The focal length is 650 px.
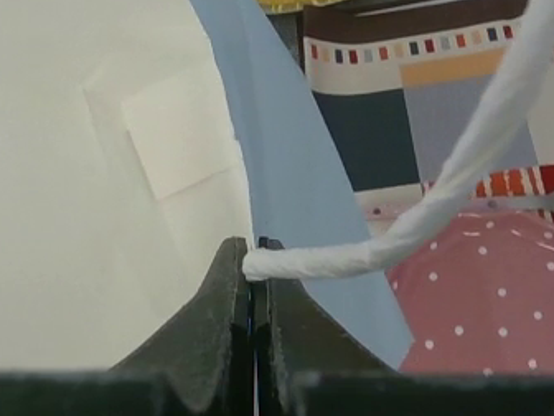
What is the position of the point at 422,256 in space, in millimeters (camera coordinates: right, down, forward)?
(116, 38, 519)

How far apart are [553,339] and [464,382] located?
19.72 inches

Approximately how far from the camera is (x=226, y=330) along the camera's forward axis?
9.2cm

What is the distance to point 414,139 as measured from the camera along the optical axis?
56.0 cm

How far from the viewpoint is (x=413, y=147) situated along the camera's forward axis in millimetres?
559

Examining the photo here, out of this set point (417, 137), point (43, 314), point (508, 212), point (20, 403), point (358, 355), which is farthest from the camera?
point (417, 137)

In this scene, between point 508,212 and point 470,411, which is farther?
point 508,212

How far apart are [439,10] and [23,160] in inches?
18.10

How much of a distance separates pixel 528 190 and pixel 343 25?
0.22 meters

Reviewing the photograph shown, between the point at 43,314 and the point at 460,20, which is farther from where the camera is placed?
the point at 460,20

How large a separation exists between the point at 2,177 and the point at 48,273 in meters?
0.04

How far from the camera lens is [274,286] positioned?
0.11 metres

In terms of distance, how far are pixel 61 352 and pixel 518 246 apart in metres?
0.38

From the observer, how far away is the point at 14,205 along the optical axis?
0.811ft

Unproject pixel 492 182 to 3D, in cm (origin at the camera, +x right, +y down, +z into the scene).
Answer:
(17.9, -2.2, 54.0)

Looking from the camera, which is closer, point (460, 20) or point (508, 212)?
point (508, 212)

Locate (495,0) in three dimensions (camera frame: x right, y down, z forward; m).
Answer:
(0.203, -0.193, 0.590)

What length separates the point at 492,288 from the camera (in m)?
0.51

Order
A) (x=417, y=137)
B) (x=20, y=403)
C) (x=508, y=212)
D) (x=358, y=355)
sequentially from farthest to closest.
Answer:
(x=417, y=137), (x=508, y=212), (x=358, y=355), (x=20, y=403)

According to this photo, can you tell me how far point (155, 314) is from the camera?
0.25 m

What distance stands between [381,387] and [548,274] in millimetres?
511

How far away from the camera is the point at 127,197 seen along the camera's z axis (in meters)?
0.26

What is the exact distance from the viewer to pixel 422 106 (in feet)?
1.87
